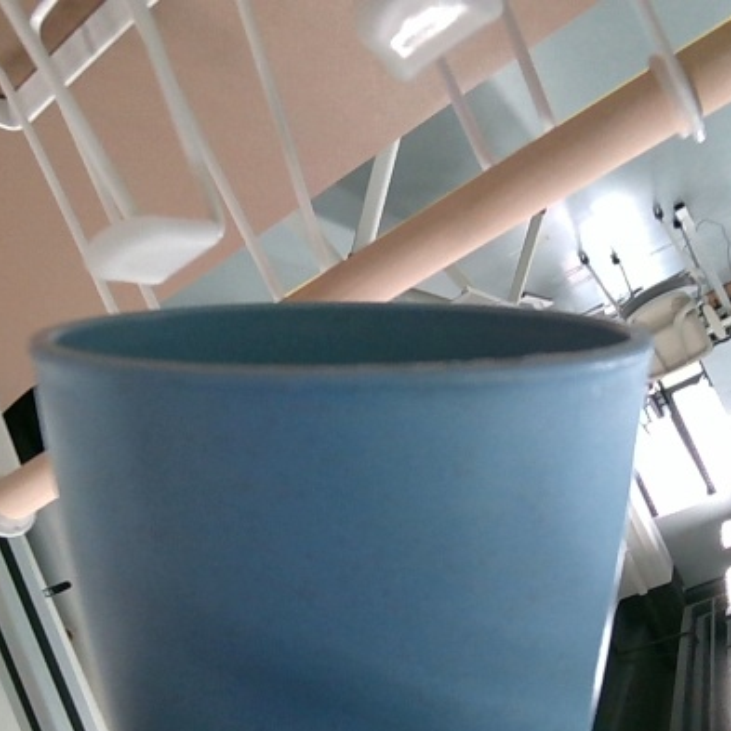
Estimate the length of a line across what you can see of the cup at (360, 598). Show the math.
Actual size ≈ 6.1 cm
Edge pixels: (84, 598), (612, 598)
Apparent size = 612 − 84 = 528 px
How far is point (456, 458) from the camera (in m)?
0.064
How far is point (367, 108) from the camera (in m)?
0.423
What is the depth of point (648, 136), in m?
0.148
